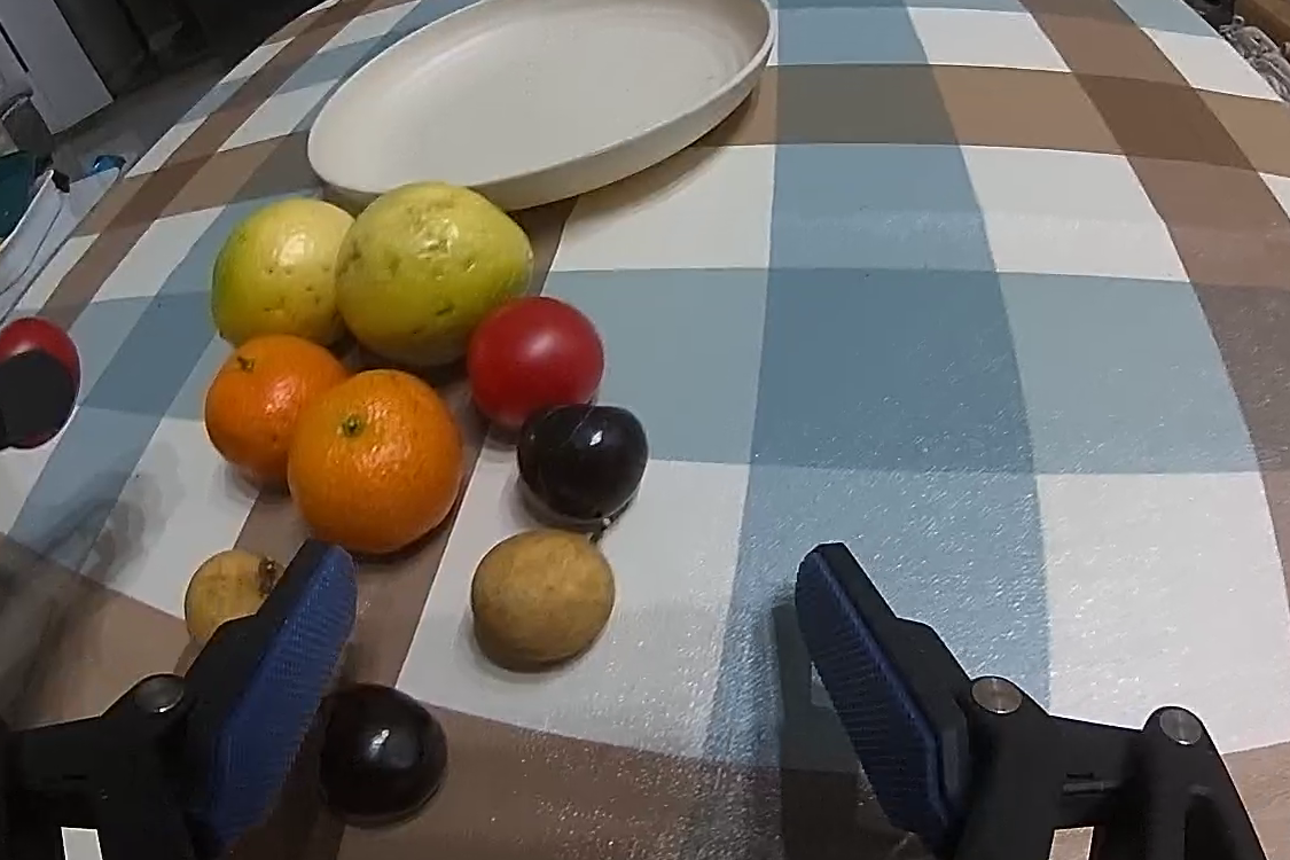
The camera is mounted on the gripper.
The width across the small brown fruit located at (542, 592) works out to 2.7 centimeters.
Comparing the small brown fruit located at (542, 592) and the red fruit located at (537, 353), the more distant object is the red fruit.
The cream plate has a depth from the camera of 29.1 centimeters.
